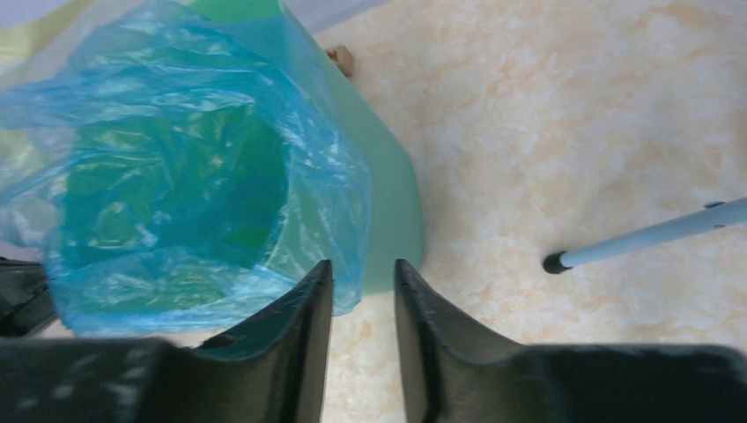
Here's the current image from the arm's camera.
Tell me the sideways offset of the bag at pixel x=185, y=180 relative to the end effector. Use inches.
5.1 to the left
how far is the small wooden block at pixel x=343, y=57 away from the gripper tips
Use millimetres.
420
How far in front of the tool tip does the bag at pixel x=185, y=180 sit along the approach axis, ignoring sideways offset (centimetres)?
11.2
